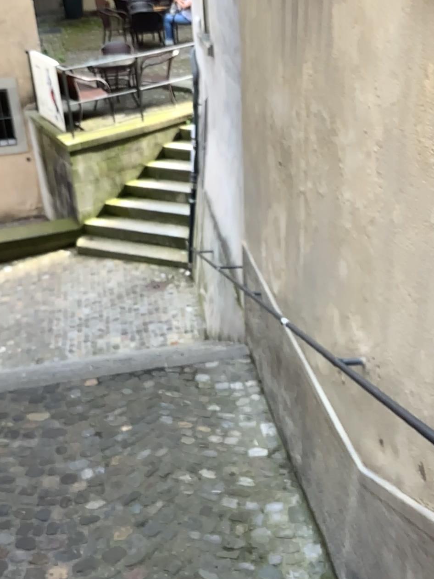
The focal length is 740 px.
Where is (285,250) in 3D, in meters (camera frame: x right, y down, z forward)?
(0.33, -0.19, 3.57)

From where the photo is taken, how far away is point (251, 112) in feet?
12.3

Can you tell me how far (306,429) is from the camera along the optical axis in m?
3.42

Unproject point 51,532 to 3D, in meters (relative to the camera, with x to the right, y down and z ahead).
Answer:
(-0.80, 1.18, 3.58)

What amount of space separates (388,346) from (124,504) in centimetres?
197

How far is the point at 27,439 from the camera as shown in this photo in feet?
14.0

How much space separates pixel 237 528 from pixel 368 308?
1585mm

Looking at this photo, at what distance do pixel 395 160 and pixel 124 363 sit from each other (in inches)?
127

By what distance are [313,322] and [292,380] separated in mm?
590

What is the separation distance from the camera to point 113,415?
4461 millimetres

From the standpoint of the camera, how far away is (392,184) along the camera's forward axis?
210cm

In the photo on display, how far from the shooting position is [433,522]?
6.69 ft

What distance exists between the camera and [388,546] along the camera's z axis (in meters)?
2.46

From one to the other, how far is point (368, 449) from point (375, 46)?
53.3 inches

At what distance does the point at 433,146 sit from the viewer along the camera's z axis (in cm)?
179

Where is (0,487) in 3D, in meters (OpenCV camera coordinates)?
(-1.14, 1.04, 3.89)

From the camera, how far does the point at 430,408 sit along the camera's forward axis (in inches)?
79.4
